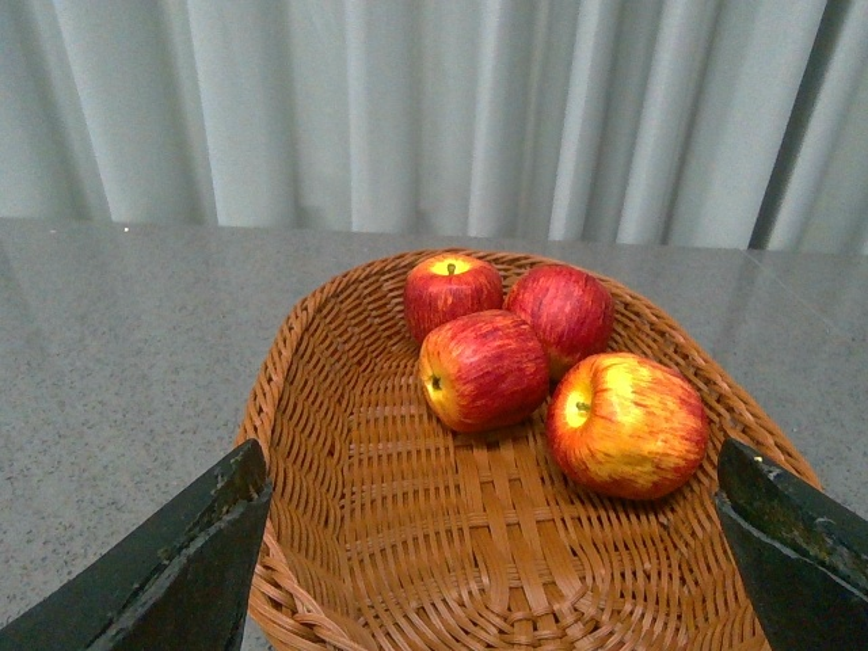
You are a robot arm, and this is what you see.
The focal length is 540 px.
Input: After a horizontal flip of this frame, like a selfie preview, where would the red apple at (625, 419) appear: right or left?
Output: Left.
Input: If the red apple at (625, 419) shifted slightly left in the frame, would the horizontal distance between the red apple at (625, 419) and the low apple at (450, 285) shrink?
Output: Yes.
